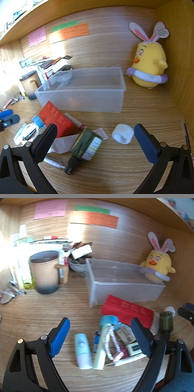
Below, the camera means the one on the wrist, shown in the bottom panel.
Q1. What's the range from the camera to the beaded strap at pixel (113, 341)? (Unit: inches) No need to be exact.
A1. 7 inches

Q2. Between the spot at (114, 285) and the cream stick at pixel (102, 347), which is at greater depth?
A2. The spot at (114, 285)

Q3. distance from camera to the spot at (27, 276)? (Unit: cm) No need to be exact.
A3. 23 centimetres

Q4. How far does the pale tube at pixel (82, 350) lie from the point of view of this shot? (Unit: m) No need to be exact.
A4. 0.14 metres

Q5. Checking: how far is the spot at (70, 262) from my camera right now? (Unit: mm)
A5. 328 millimetres

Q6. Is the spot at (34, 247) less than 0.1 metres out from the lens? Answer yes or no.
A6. No

